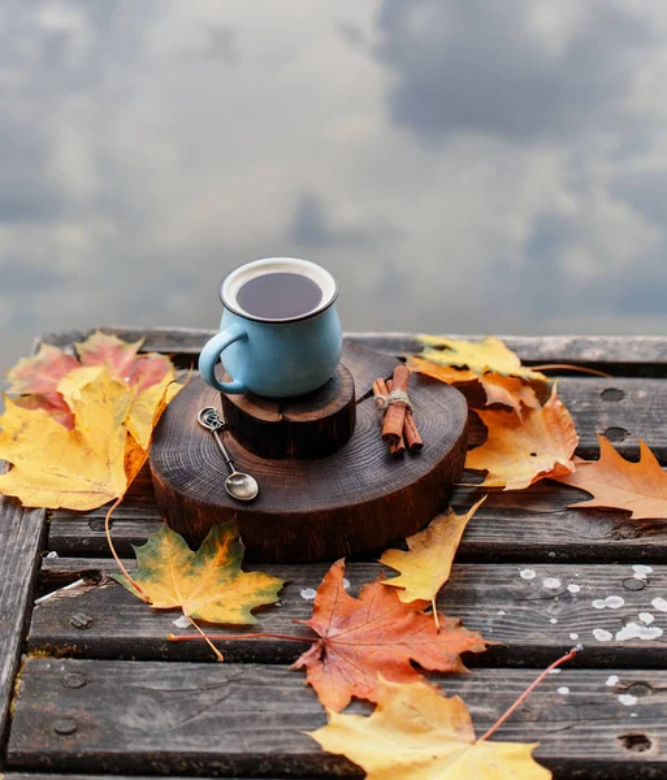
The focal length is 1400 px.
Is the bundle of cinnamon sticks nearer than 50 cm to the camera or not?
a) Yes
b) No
b) No
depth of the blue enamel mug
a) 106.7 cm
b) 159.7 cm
a) 106.7 cm
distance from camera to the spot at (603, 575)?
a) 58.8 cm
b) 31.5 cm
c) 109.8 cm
c) 109.8 cm
